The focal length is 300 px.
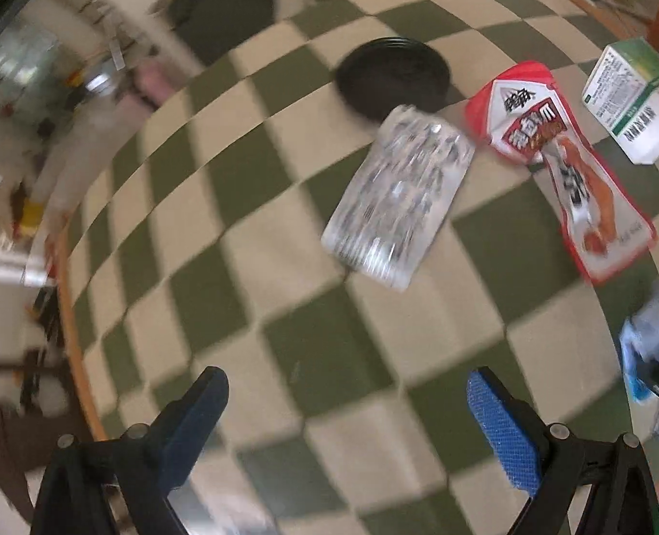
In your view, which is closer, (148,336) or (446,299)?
(446,299)

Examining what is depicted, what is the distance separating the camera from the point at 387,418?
0.211 m

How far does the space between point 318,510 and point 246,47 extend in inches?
22.76

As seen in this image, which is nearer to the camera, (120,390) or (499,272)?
(499,272)

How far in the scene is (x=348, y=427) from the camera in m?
0.219

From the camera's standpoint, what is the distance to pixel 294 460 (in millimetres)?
226

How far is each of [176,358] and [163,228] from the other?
0.150 metres

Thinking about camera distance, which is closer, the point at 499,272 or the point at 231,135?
the point at 499,272

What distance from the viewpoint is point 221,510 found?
0.774ft

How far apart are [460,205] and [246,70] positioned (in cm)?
32.1

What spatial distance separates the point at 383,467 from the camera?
8.04 inches

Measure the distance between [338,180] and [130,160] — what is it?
1.144ft

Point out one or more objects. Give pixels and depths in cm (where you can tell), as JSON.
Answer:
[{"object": "round black lid", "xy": [395, 77]}, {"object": "clear crinkled plastic blister tray", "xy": [397, 192]}, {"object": "green-and-cream checkered cloth", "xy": [296, 265], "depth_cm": 25.2}]

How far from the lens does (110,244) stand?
0.344 metres

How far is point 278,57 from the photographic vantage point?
307 millimetres

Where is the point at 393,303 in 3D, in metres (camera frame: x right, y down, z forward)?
(0.049, 0.027, 0.224)

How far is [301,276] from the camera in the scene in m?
0.249

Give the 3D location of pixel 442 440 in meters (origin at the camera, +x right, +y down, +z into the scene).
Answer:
(0.089, 0.138, 0.195)
